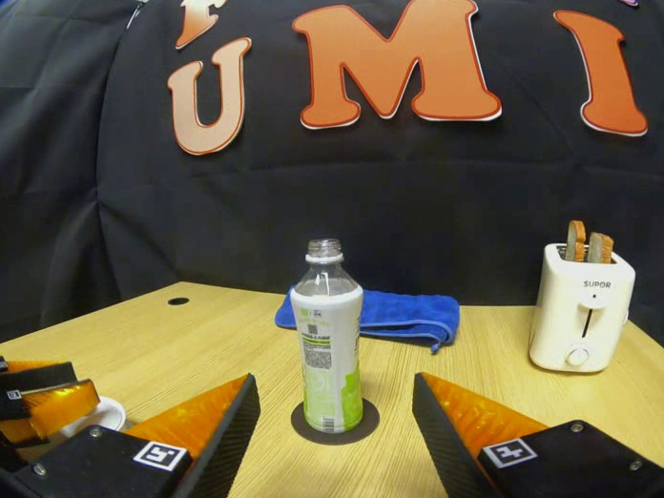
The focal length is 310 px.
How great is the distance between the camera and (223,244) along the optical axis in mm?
720

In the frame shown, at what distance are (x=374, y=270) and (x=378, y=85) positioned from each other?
16.36 inches

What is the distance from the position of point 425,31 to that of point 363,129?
28.1 centimetres

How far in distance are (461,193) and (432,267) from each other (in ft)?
0.551

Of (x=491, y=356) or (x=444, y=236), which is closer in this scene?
(x=491, y=356)

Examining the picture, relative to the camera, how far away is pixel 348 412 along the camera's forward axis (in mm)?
242

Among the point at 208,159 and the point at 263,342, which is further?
the point at 208,159

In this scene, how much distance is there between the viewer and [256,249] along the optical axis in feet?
2.265

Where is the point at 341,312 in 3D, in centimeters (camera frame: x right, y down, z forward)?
(0.7, 5.2, 21.5)

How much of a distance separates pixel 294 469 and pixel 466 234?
0.496 metres

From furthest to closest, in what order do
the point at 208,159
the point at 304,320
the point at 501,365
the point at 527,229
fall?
the point at 208,159 > the point at 527,229 > the point at 501,365 > the point at 304,320

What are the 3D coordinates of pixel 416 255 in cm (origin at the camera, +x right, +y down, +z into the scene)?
(16.1, 1.4, 56.7)

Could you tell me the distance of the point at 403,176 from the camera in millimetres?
540

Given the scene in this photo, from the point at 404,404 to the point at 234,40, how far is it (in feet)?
2.939

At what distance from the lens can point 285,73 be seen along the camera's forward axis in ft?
1.844

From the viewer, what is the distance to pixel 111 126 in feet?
2.358

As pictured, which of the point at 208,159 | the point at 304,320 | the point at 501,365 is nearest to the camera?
the point at 304,320

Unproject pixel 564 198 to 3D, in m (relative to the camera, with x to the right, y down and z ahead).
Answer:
(0.433, -0.105, 0.444)

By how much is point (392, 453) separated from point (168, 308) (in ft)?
1.892

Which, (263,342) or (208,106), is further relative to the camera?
(208,106)

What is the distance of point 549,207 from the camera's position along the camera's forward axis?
460 millimetres

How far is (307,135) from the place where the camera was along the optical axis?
0.583 meters

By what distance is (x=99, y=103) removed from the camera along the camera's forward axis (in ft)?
2.297
